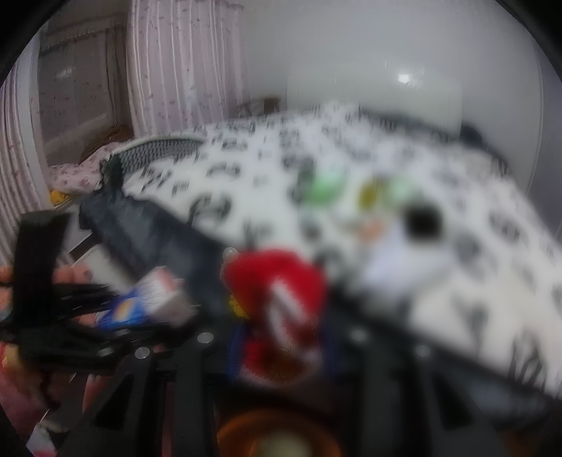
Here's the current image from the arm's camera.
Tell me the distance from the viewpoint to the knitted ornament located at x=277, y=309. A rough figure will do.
10 cm

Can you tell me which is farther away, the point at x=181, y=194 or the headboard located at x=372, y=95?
the headboard located at x=372, y=95

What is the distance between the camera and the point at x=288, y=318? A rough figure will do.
10 cm

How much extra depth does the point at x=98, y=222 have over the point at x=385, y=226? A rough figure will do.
23 cm

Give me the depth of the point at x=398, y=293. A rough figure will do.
20 cm

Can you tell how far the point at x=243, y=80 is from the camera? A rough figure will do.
204 cm

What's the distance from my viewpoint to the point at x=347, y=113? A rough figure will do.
98 cm

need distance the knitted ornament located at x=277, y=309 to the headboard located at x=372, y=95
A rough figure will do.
217 cm

